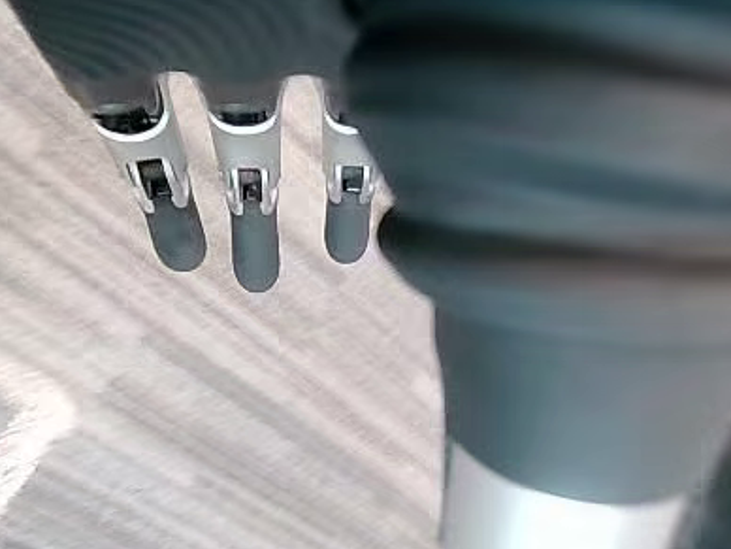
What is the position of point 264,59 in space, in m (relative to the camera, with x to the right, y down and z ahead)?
(-0.014, -0.028, 0.079)

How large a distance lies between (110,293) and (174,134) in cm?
43.0

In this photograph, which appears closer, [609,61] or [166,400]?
[609,61]

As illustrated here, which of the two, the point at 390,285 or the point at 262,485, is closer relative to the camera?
the point at 262,485

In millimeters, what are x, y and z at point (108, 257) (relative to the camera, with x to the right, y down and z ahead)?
(-242, -17, 513)

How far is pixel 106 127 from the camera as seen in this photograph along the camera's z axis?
0.384 ft

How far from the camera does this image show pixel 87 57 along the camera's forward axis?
0.09m

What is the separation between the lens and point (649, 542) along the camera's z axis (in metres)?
0.05

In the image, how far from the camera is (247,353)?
590 millimetres

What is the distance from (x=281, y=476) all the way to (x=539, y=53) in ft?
2.00

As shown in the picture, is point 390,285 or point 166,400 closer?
point 166,400

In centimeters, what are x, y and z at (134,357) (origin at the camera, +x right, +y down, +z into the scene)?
(-22.2, 7.8, 51.7)

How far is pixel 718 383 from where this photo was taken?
47 millimetres

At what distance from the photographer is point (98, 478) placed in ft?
1.59

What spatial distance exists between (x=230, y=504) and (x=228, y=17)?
0.57 m

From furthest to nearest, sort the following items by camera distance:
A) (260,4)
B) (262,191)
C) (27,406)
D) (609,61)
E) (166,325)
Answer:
(166,325)
(27,406)
(262,191)
(260,4)
(609,61)

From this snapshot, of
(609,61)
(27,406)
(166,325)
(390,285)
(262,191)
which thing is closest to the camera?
(609,61)

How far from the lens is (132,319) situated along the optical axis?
0.52m

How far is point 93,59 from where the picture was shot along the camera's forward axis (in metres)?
0.09

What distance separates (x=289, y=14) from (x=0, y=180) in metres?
0.50

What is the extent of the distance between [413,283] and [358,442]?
643 mm

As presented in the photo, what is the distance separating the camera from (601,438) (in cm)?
4.8

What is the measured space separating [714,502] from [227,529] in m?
0.93
